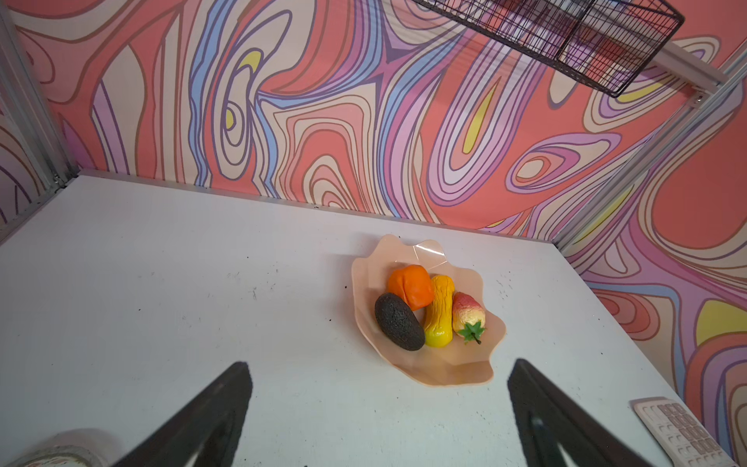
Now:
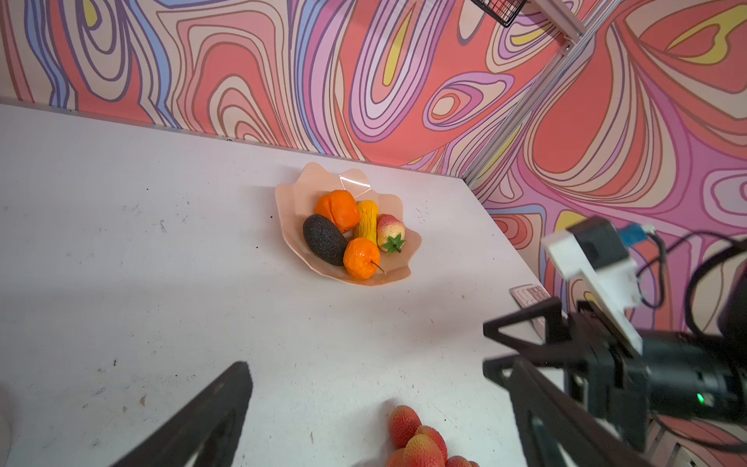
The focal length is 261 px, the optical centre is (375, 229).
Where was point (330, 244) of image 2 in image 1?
[401, 328]
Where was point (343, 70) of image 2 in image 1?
[423, 143]
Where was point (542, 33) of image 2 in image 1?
[659, 87]
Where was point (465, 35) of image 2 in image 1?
[557, 99]
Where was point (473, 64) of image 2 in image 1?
[567, 126]
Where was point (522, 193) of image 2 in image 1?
[640, 268]
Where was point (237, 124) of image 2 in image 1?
[324, 193]
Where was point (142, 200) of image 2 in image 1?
[243, 267]
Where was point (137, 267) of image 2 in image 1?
[230, 334]
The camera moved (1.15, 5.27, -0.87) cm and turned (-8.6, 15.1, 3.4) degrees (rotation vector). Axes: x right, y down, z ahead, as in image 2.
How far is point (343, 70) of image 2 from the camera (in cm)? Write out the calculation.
Match in image 1: (423, 143)
Lens distortion: small, but non-square pixels can throw off triangulation
Depth by eye ≈ 54.6 cm
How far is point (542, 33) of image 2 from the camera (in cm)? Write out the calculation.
Match in image 1: (659, 87)
Lens distortion: small, but non-square pixels can throw off triangulation
Depth by eye ≈ 65.5 cm
